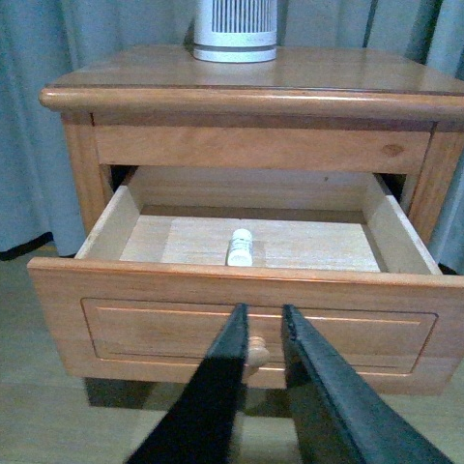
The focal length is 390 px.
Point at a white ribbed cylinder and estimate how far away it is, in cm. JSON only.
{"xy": [236, 29], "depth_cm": 51.4}
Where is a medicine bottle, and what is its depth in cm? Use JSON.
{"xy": [239, 247], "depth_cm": 42.2}
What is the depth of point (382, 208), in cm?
46.9
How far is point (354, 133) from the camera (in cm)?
40.3
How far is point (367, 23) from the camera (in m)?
0.688
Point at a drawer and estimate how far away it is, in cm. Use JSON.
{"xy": [112, 280], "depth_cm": 29.1}
